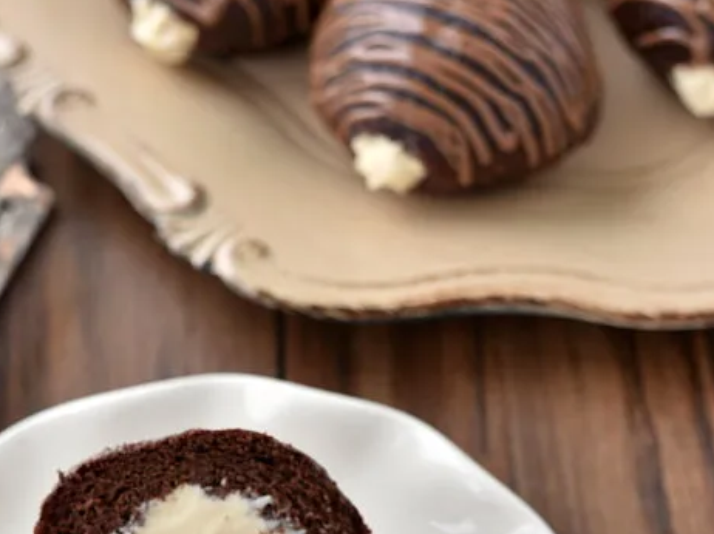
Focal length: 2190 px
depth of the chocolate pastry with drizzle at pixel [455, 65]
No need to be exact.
Seen from the camera, the chocolate pastry with drizzle at pixel [455, 65] lies at a depth of 559 millimetres.
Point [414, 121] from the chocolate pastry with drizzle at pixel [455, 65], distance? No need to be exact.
The straight-line distance between point [414, 121] and the chocolate pastry with drizzle at pixel [455, 65] is 17 millimetres.
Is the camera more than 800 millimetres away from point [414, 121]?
No
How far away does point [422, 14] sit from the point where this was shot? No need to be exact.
The z-distance from the camera to point [422, 14] is 564 millimetres.
